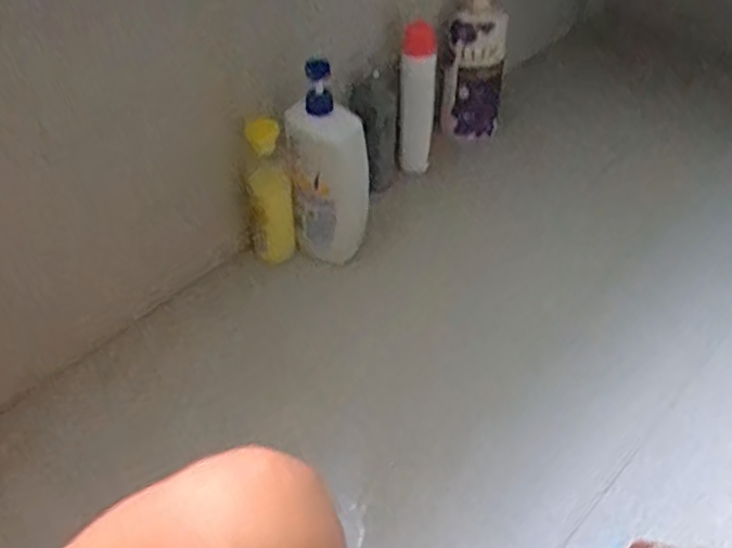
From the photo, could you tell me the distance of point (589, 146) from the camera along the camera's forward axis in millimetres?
1299

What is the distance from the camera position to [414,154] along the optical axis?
1240 millimetres

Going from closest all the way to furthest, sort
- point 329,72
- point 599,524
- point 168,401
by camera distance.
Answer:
point 599,524, point 329,72, point 168,401

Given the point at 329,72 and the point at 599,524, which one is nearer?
the point at 599,524

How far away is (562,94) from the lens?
1357 millimetres

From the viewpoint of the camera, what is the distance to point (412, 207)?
111.0cm

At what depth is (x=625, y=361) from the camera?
1.031 meters

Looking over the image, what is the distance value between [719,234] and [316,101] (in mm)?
663

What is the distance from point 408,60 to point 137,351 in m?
0.562

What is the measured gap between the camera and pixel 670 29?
130.3 cm

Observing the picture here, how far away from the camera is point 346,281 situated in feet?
3.577

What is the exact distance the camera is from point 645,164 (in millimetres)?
1292

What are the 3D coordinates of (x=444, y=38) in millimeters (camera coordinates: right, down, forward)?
(118, -357, 1167)

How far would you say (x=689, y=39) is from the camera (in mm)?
1299

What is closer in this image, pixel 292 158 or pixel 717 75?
pixel 292 158

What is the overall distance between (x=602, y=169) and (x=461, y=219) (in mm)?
311

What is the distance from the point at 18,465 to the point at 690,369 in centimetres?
86.7

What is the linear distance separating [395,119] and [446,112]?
11.2 centimetres

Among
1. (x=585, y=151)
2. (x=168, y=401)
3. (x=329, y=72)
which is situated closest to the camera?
(x=329, y=72)

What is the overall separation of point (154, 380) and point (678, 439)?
0.666 meters

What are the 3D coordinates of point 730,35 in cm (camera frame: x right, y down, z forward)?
(60.3, -39.6, 128.3)

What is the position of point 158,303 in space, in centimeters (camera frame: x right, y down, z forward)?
(-26.3, 3.8, 97.6)

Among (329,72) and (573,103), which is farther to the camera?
(573,103)
